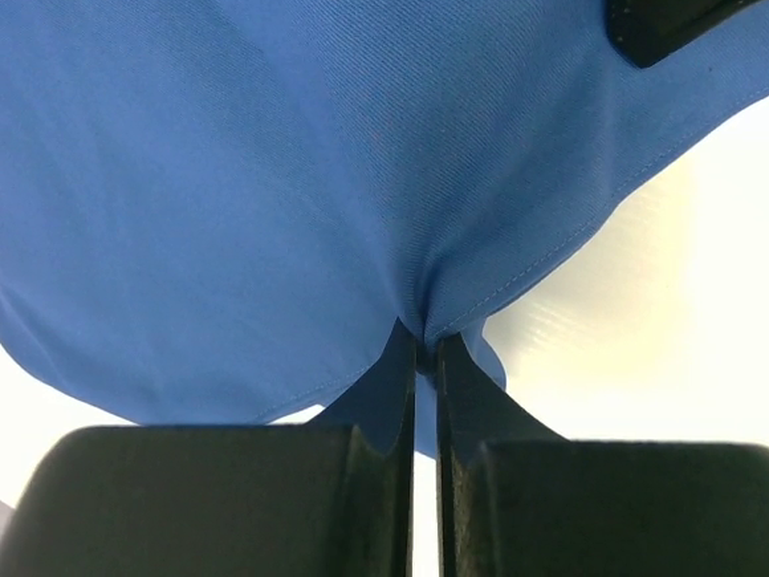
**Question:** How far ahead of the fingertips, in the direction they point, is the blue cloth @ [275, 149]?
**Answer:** Around 3.4 cm

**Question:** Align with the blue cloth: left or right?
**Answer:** Left

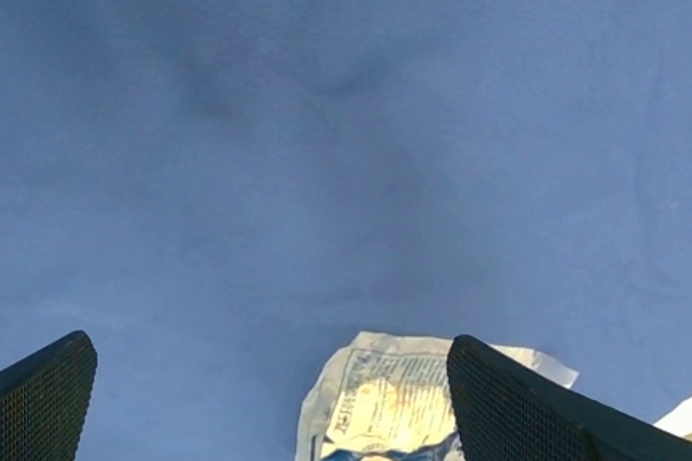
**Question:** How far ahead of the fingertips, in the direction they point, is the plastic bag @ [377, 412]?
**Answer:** Around 6.2 cm

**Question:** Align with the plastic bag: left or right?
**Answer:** Right

